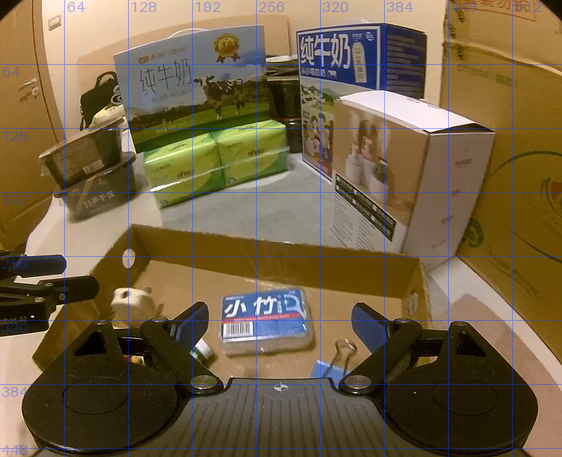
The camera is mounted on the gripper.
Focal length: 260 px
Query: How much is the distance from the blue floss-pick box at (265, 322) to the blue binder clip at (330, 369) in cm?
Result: 6.9 centimetres
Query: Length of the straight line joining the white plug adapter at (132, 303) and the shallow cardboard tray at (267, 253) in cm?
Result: 14.4 centimetres
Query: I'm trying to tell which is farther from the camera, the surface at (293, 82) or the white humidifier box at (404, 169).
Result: the surface at (293, 82)
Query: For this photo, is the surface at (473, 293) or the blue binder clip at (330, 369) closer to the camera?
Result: the blue binder clip at (330, 369)
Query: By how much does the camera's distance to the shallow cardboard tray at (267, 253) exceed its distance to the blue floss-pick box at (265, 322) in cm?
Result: 4.3 centimetres
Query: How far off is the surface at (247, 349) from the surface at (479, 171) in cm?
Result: 29.1 centimetres
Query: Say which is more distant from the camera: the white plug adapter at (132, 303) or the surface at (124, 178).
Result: the surface at (124, 178)
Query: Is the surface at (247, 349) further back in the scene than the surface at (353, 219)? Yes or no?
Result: no
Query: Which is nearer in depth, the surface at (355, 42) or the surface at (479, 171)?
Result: the surface at (479, 171)
